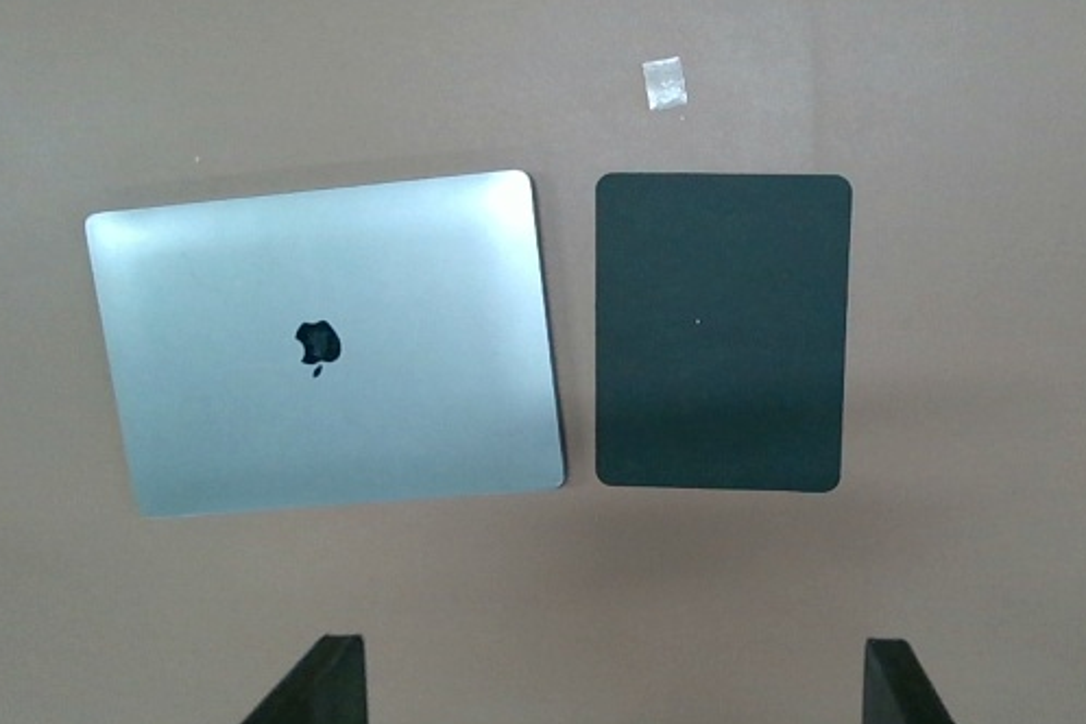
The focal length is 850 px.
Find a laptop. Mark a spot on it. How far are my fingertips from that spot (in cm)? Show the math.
Where the fingertips would meet: at (616, 658), depth ≈ 16.4 cm
Laptop: at (341, 345), depth ≈ 56.2 cm
Ahead = object depth − fingertip depth = 56.2 − 16.4 = 39.8 cm
Right of the fingertips ≈ -20.9 cm
Down from the fingertips ≈ -5.8 cm
Straight-line distance = √(ahead² + right² + down²) = √(39.8² + (-20.9)² + (-5.8)²) = 45.3 cm
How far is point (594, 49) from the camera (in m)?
0.54
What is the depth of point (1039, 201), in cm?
53.5
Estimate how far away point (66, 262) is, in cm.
57.8
